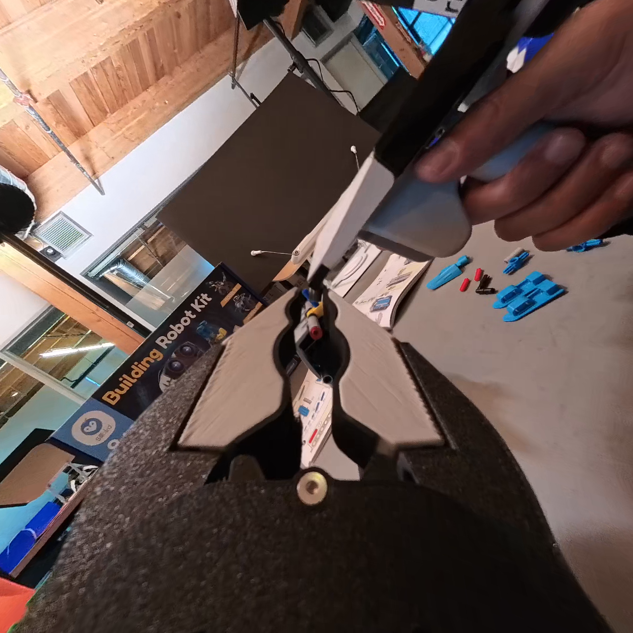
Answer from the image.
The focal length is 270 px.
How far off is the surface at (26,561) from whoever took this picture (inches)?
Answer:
52.8 in.
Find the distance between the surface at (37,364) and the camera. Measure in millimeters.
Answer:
3712 mm.
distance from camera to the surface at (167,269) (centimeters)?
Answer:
388.9 cm.
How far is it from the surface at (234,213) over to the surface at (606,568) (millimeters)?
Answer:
608 mm.
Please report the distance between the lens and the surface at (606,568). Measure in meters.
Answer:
0.096 m.
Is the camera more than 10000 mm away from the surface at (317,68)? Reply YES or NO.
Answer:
NO.
